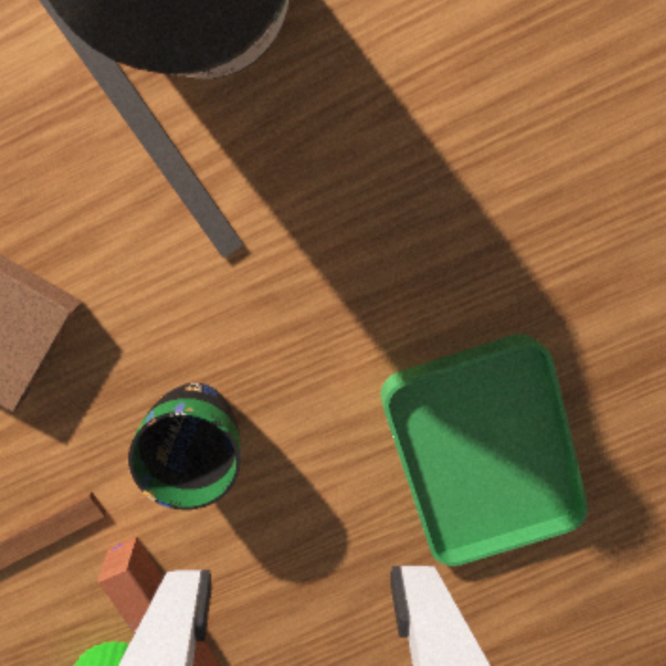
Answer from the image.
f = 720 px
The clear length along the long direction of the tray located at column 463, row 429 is 10.1 cm.
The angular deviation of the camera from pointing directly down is 19°.
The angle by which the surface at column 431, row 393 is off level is 0°.
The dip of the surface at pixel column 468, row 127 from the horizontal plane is 0°.
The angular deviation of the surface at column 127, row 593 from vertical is 89°.
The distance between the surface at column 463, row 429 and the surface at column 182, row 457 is 13.5 cm.
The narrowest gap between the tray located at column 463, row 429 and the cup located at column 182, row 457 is 6.8 cm.
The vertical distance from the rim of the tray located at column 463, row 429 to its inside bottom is 1.0 cm.
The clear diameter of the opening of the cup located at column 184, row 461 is 4.3 cm.
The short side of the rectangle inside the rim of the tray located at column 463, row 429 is 7.6 cm.
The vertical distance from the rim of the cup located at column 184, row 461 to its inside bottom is 4.3 cm.
